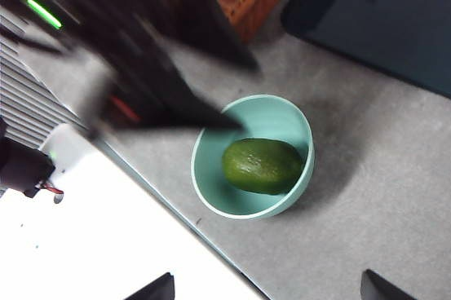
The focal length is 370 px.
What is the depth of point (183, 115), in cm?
22.0
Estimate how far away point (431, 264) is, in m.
0.297
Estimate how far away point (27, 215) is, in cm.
51.0
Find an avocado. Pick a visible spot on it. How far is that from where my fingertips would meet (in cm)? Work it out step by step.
Where the fingertips would meet: pixel (270, 282), depth ≈ 12.3 cm
Avocado: pixel (263, 165), depth ≈ 33.0 cm
Forward = object depth - fingertip depth = 33.0 - 12.3 = 20.7 cm
Right of the fingertips ≈ -0.5 cm
Down from the fingertips ≈ -5.5 cm
Distance = √(forward² + right² + down²) = √(20.7² + (-0.5)² + (-5.5)²) = 21.4 cm
